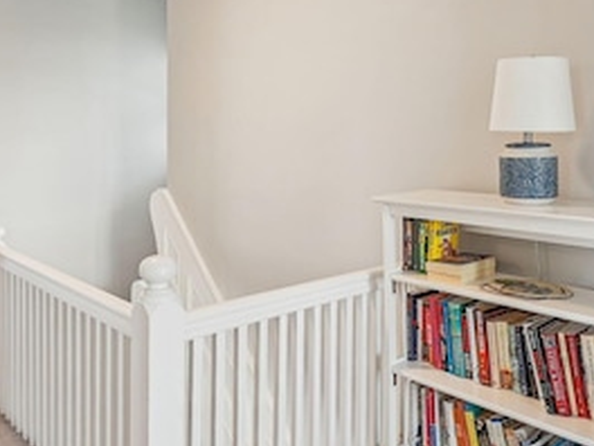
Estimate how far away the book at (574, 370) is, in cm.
164.6
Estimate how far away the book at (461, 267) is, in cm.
192.6
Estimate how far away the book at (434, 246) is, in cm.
200.3
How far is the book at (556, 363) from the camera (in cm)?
167.2
